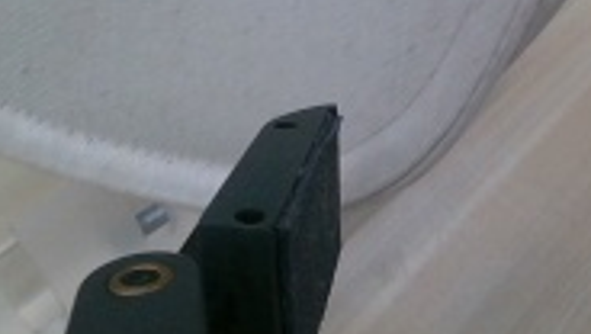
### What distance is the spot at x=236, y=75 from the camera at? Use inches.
Roughly 7.0 inches.

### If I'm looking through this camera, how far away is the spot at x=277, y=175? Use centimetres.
I'd say 9.1 centimetres.

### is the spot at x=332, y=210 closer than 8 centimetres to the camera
No.

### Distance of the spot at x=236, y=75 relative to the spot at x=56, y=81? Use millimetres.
Approximately 46 millimetres.

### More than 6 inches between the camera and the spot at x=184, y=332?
No.

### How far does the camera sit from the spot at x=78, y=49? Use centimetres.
Depth: 18.8 centimetres.

